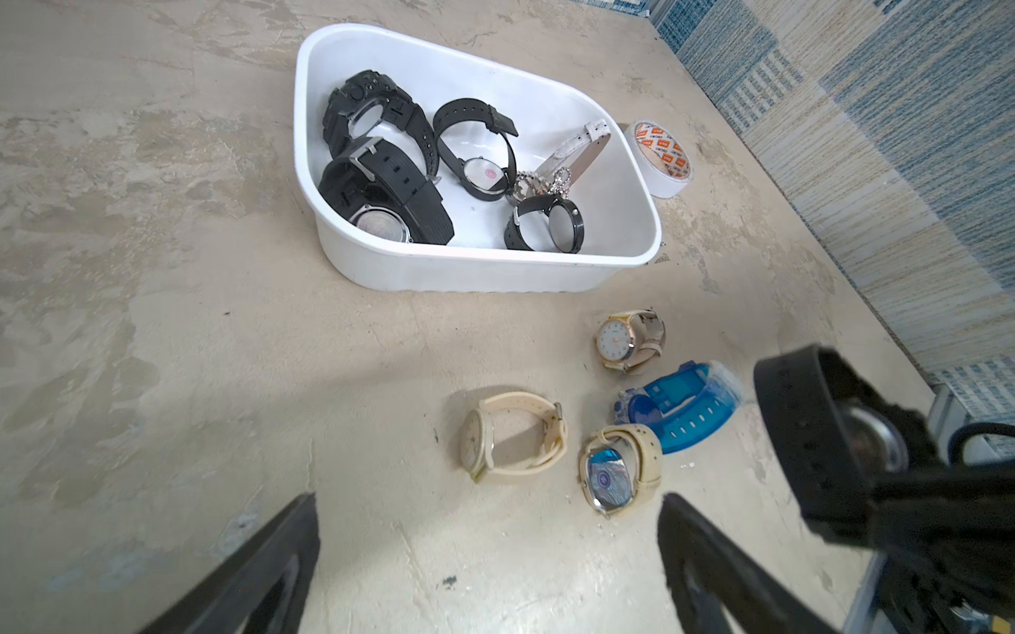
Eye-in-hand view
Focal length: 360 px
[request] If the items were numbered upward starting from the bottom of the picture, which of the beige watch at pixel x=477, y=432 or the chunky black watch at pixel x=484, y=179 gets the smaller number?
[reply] The beige watch.
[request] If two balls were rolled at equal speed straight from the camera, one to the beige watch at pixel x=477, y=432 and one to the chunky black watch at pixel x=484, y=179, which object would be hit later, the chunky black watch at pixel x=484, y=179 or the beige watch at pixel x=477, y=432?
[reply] The chunky black watch.
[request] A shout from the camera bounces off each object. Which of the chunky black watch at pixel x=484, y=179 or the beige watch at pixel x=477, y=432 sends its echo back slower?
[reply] The chunky black watch.
